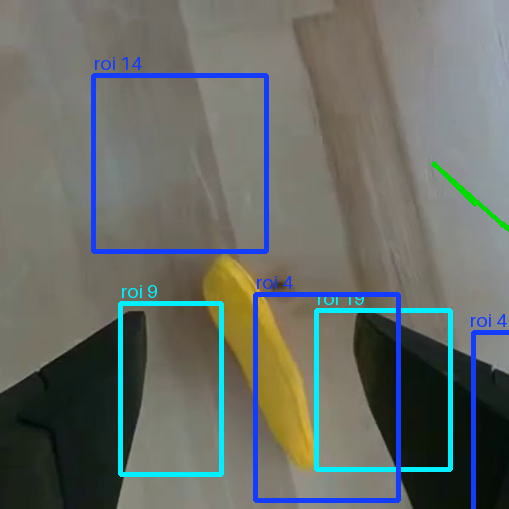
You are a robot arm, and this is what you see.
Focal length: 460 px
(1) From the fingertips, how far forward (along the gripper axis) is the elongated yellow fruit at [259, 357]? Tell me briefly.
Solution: The axial distance from the jaws to the elongated yellow fruit at [259, 357] is 1 cm.
